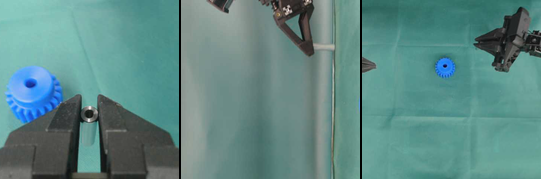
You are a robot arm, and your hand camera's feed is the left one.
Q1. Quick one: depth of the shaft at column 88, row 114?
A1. 14.7 cm

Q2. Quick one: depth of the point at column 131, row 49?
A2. 35.9 cm

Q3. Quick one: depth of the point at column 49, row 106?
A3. 27.3 cm

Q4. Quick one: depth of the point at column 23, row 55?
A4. 35.1 cm

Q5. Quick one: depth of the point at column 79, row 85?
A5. 32.4 cm

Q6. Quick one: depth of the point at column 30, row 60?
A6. 34.5 cm

